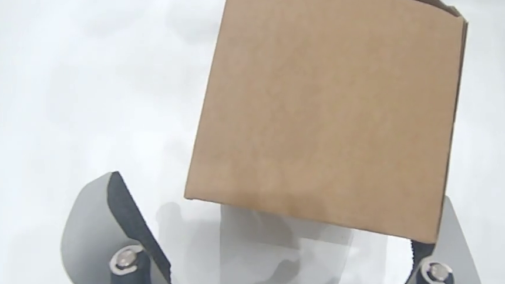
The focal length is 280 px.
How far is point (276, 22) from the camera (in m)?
0.080
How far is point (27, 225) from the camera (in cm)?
14.1
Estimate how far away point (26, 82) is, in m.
0.167
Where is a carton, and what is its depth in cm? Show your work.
Location: (328, 112)
Edge pixels: (217, 44), (457, 89)
Size in the image = √((457 - 217)² + (89 - 44)²) = 244 px
Physical size ≈ 7.6 cm
Depth = focal length × physical size / size in the image = 280 × 7.6 / 244 = 8.7 cm
